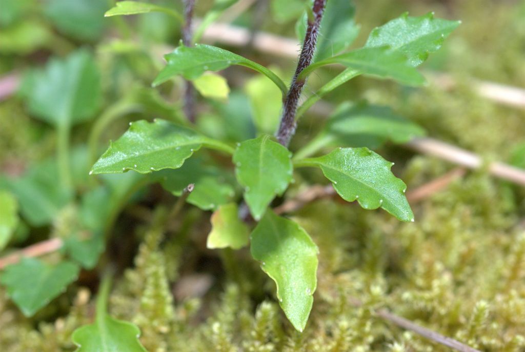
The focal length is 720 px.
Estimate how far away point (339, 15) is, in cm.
13.3
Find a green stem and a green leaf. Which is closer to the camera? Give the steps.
Green stem: pixel (64, 155), depth ~ 15.7 cm
Green leaf: pixel (153, 148), depth ~ 11.6 cm
Comparison: 11.6 < 15.7
Answer: green leaf
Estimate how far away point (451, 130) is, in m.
0.167
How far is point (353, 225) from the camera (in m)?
0.151
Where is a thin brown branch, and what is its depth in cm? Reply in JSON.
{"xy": [434, 185], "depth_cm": 15.5}
